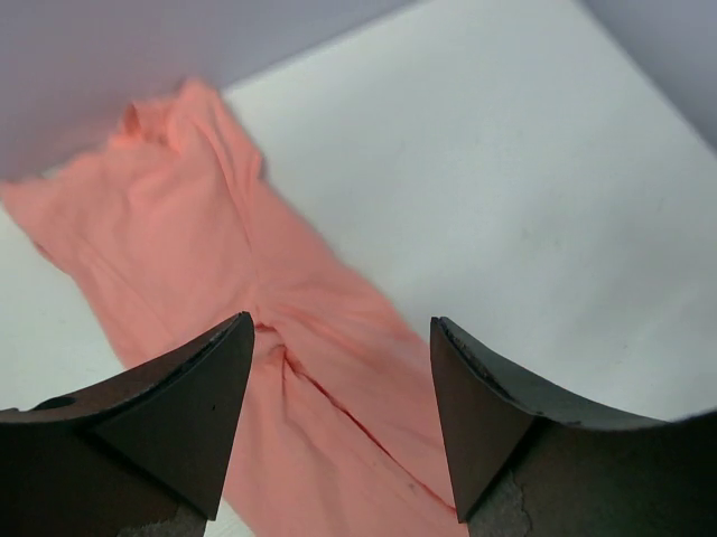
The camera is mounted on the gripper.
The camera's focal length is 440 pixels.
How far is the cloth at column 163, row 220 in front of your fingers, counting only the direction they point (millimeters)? approx. 187mm
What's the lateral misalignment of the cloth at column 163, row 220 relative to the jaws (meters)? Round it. 0.16m left
